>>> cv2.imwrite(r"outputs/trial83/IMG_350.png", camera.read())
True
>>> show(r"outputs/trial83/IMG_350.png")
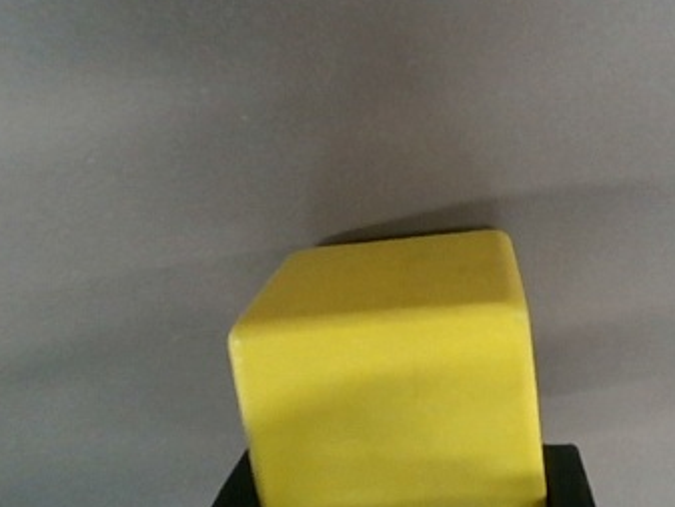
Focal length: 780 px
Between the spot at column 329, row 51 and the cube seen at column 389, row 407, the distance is 74 millimetres.
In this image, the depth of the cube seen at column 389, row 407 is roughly 123 millimetres.
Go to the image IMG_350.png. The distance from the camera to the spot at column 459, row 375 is 119 millimetres.
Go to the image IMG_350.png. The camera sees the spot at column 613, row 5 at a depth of 143 millimetres.
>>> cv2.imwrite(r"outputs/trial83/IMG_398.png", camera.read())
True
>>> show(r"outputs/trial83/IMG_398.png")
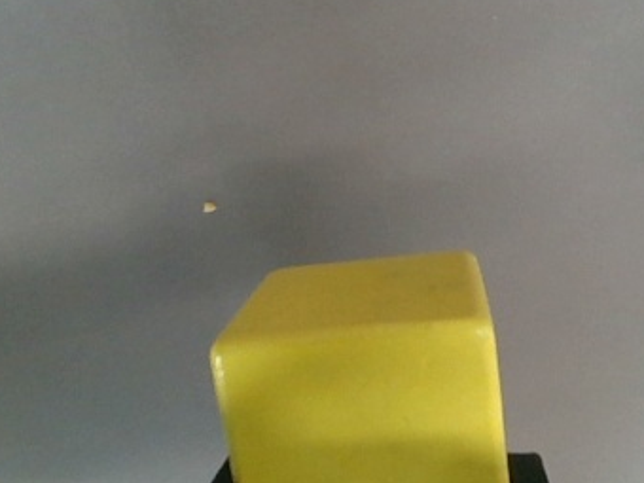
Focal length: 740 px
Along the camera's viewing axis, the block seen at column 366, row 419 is 122 millimetres out.
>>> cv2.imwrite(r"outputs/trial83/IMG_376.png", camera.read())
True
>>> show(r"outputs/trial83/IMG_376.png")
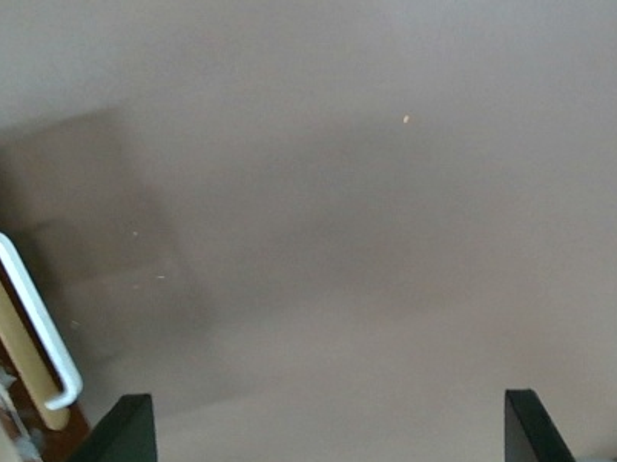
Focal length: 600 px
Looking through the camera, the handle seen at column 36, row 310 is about 532 millimetres away.
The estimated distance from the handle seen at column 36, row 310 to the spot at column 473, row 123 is 427 millimetres.
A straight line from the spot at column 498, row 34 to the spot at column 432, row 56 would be 65 millimetres long.
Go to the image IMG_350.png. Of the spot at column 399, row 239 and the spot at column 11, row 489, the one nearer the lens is the spot at column 399, row 239.
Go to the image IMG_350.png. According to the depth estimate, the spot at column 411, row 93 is 158 millimetres from the camera.
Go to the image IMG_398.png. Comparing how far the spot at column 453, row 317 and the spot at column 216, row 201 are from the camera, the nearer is the spot at column 453, row 317.
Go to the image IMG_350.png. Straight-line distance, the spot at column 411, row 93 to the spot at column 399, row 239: 31 millimetres.
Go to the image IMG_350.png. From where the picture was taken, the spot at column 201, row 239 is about 179 millimetres away.
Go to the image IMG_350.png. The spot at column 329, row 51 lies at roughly 156 millimetres from the camera.
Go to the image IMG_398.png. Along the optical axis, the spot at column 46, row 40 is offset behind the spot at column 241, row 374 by 177 millimetres.
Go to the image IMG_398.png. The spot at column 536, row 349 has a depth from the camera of 348 millimetres.
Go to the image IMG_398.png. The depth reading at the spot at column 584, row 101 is 281 millimetres.
